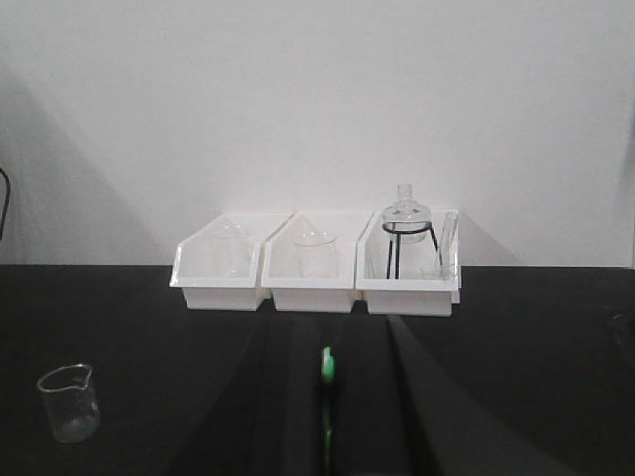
camera-to-spot at column 204, row 199 minus camera-to-spot at column 600, row 447, in inches?
The spot at column 204, row 199 sits 21.9 inches further back.

From this vantage point, how far off is the spot at column 271, row 161, in inches?
41.1 inches.

Could you tell me how far apart the spot at column 204, row 199 and the spot at column 153, row 244 really are, in inches?
About 6.6 inches apart.

Need depth of the spot at column 84, row 163 from the camera. (Unit: inches)
Close to 45.3 inches.

Which is at less depth: the spot at column 454, row 122 or the spot at column 153, row 244?
The spot at column 454, row 122, it seems.

distance from camera to the spot at column 130, row 213, in inches?
The spot at column 130, row 213 sits about 45.8 inches away.

